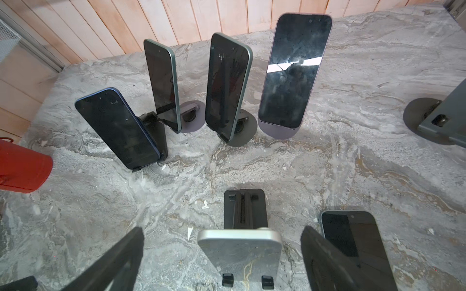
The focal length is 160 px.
1. Bucketing x into two bins where bin 0 is the left half, which does the dark phone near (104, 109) fall in, column 1 or column 0?
column 0
2. Would a small pan to the left move the dark phone closer to the edge of the picture?
no
